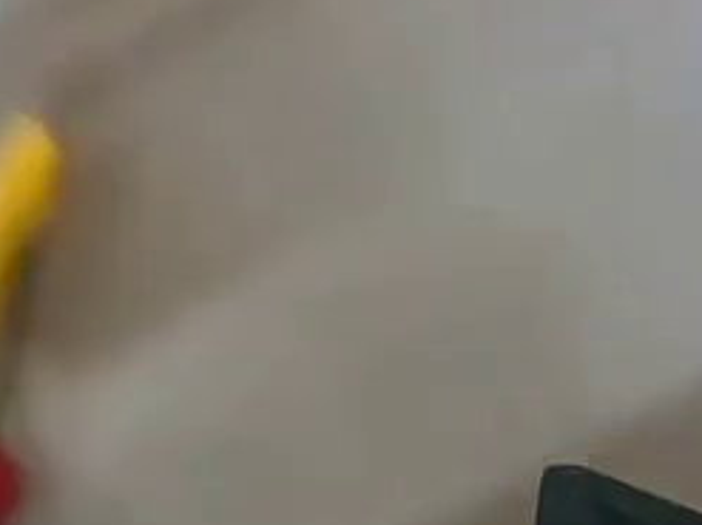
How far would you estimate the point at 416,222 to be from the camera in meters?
0.137

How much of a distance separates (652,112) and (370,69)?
38mm

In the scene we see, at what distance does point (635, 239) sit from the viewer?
0.135m

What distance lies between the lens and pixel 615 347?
134 mm

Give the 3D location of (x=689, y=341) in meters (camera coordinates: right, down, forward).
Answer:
(0.044, 0.011, 0.133)

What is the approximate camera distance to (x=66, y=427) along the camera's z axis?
140 mm

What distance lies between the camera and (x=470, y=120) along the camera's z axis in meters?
0.138

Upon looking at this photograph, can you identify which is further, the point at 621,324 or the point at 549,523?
the point at 621,324

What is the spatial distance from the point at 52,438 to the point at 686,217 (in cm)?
9.7

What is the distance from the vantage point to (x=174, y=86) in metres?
0.142

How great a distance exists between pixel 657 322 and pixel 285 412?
5.2 centimetres

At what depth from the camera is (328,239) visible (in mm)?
138

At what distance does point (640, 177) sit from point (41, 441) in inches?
3.77

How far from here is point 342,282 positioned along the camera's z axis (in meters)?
0.138

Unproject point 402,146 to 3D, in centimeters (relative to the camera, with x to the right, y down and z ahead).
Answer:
(0.7, -1.6, 13.9)

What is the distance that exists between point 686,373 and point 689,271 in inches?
0.54

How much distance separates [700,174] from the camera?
0.441ft

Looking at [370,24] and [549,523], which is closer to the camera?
[549,523]

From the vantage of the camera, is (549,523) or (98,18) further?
(98,18)

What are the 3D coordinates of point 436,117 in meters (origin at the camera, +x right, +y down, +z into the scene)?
(0.011, -0.020, 0.138)

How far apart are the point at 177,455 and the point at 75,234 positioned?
0.038 meters
